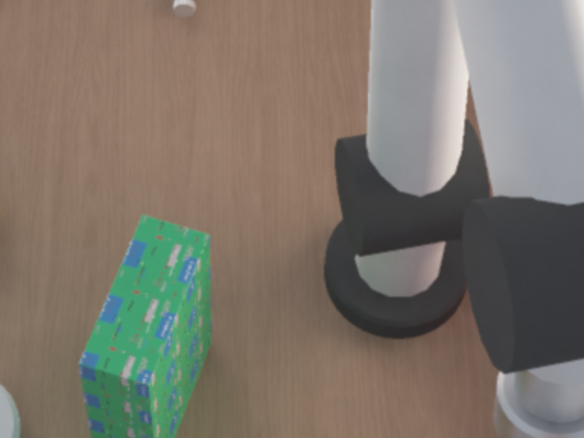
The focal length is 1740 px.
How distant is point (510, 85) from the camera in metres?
1.080

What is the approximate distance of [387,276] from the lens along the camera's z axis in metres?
1.663

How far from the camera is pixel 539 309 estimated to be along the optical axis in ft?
3.391

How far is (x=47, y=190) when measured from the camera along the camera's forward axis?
178.2 cm

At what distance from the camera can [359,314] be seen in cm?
168.8

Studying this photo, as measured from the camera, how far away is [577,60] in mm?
1083

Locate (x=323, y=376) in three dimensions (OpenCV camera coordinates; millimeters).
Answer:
(30, 153, 1689)

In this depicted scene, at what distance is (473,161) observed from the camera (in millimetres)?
1547

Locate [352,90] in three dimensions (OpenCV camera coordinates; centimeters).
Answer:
(6.4, -13.8, 185.5)

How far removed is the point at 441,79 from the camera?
1431 mm

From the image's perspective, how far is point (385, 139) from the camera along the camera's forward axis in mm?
1497
